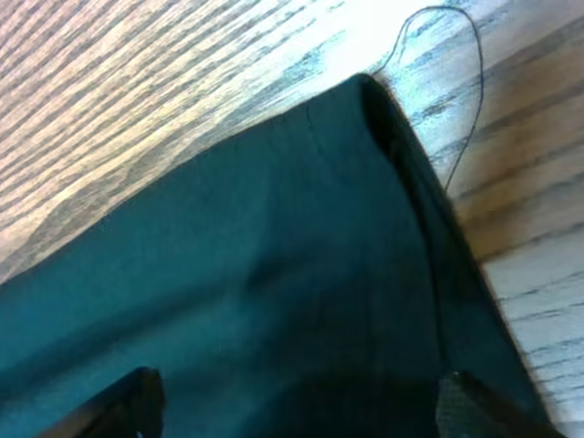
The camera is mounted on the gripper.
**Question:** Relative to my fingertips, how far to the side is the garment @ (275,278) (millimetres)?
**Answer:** Left 8 mm.

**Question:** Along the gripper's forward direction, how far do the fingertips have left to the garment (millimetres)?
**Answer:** 43 mm.

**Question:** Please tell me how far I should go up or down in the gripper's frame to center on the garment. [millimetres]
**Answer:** Up 4 mm.

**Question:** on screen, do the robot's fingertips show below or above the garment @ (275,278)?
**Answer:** Below.

